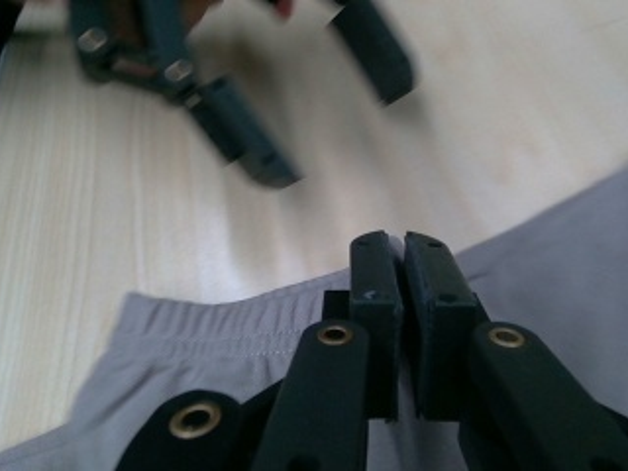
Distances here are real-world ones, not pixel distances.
**Question:** Between point 236,209 and point 550,134, how far is it?
**Answer:** 14.2 centimeters.

**Question:** Estimate how far from the lens the grey cloth located at 625,244 is.
**Answer:** 14.9 centimeters.

**Question:** Estimate, in the real 3D scene, the distance from the grey cloth located at 625,244 to point 599,183.
**Answer:** 2.8 centimeters.

